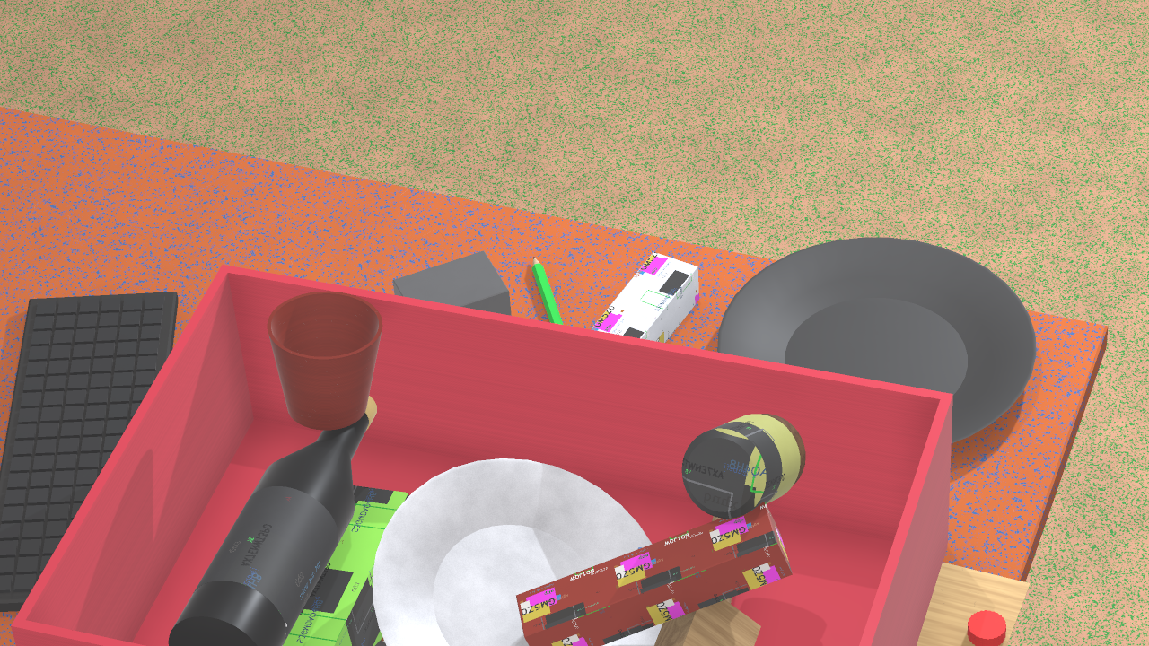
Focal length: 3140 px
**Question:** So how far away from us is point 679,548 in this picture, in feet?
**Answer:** 7.6

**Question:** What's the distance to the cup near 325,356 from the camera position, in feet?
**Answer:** 8.2

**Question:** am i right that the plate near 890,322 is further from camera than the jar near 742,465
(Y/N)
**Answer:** Y

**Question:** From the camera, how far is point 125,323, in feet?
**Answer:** 8.9

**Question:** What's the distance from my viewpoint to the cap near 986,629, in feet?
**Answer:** 7.9

